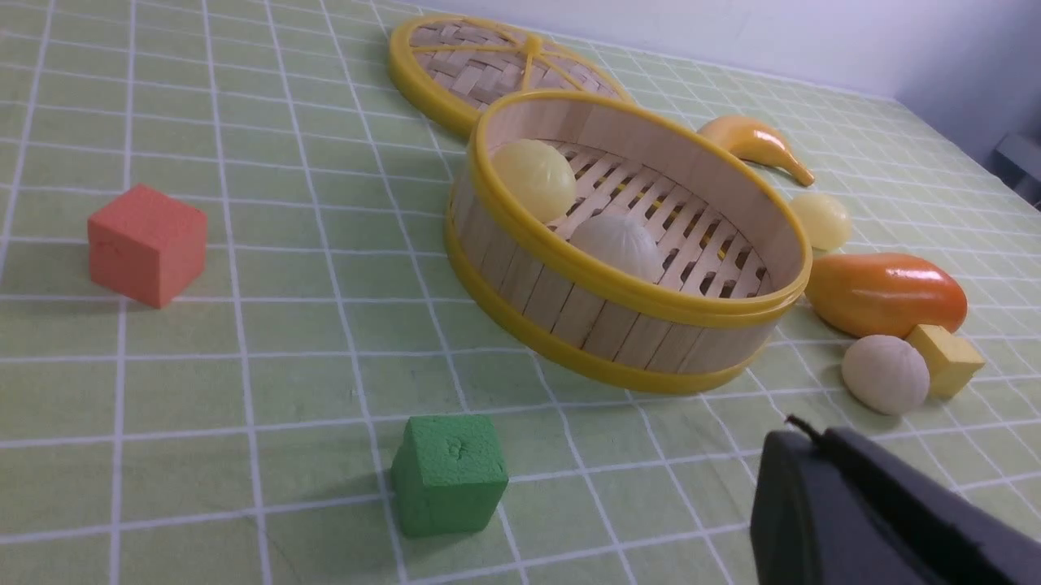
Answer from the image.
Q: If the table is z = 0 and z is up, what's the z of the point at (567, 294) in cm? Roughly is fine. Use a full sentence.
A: Measured up from the table, the point at (567, 294) is at 4 cm.
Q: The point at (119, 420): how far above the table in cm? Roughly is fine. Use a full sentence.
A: Relative to the table, the height of the point at (119, 420) is 0 cm.
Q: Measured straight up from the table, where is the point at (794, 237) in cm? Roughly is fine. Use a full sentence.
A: Relative to the table, the height of the point at (794, 237) is 6 cm.
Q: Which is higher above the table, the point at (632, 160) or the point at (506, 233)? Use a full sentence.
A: The one that's higher is the point at (506, 233).
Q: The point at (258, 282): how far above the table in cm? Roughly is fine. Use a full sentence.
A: Measured up from the table, the point at (258, 282) is at 0 cm.
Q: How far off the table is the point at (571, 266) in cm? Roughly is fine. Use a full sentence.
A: Measured up from the table, the point at (571, 266) is at 6 cm.
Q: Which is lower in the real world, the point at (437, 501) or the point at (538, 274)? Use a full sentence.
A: The one that's lower is the point at (437, 501).
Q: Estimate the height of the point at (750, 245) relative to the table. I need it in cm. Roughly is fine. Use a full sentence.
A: Measured up from the table, the point at (750, 245) is at 3 cm.
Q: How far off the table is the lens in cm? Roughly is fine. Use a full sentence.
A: The camera is 25 cm above the table.
